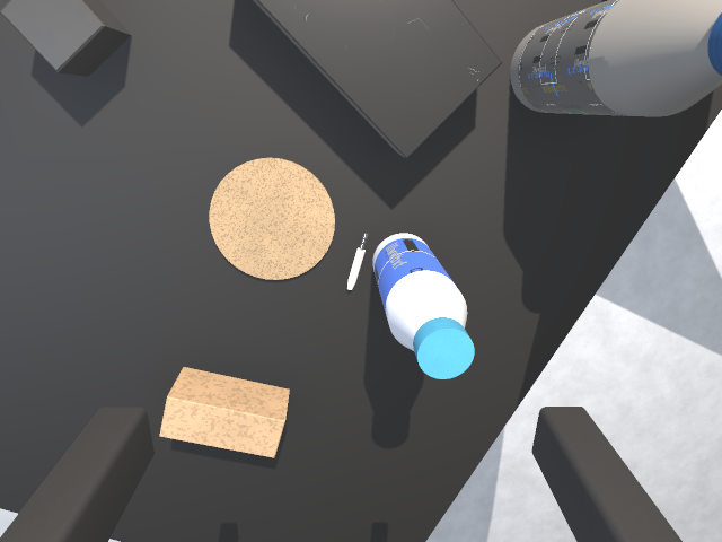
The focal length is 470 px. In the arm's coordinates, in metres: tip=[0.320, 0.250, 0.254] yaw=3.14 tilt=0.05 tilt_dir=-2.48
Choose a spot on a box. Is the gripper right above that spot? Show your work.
Box: pixel (390, 59)
Going straight down, the gripper lands at: (333, 211)
Error right in the image: about 0.035 m
Error up in the image: about 0.104 m
Image right, in the arm's axes = (cos(yaw), sin(yaw)) = (cos(3.14), sin(3.14)) = (-1.000, 0.002)
Image up, in the arm's axes = (-sin(yaw), cos(yaw)) = (-0.002, -1.000)
Move = error right * image right + error up * image up = 0.035 * (-1.000, 0.002) + 0.104 * (-0.002, -1.000) = (-0.035, -0.104) m
Goal = tip + move = (0.320, 0.250) + (-0.035, -0.104) = (0.285, 0.146) m
Distance to move = sqrt((-0.035)^2 + (-0.104)^2) = 0.110 m
Lined up (within 0.02 m)? 0.110 >= 0.02, so no
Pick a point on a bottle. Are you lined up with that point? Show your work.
Bottle: pixel (423, 305)
Going straight down, the gripper lands at: (333, 211)
Error right in the image: about 0.049 m
Error up in the image: about -0.028 m
Image right, in the arm's axes = (cos(yaw), sin(yaw)) = (cos(3.14), sin(3.14)) = (-1.000, 0.002)
Image up, in the arm's axes = (-sin(yaw), cos(yaw)) = (-0.002, -1.000)
Move = error right * image right + error up * image up = 0.049 * (-1.000, 0.002) + (-0.028) * (-0.002, -1.000) = (-0.049, 0.028) m
Goal = tip + move = (0.320, 0.250) + (-0.049, 0.028) = (0.271, 0.278) m
Distance to move = sqrt((-0.049)^2 + 0.028^2) = 0.056 m
Lined up (within 0.02 m)? 0.056 >= 0.02, so no
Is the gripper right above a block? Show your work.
Block: pixel (68, 32)
Going straight down, the gripper lands at: (333, 211)
Error right in the image: about -0.157 m
Error up in the image: about 0.115 m
Image right, in the arm's axes = (cos(yaw), sin(yaw)) = (cos(3.14), sin(3.14)) = (-1.000, 0.002)
Image up, in the arm's axes = (-sin(yaw), cos(yaw)) = (-0.002, -1.000)
Move = error right * image right + error up * image up = -0.157 * (-1.000, 0.002) + 0.115 * (-0.002, -1.000) = (0.157, -0.115) m
Goal = tip + move = (0.320, 0.250) + (0.157, -0.115) = (0.477, 0.135) m
Distance to move = sqrt(0.157^2 + (-0.115)^2) = 0.195 m
Lined up (within 0.02 m)? 0.195 >= 0.02, so no
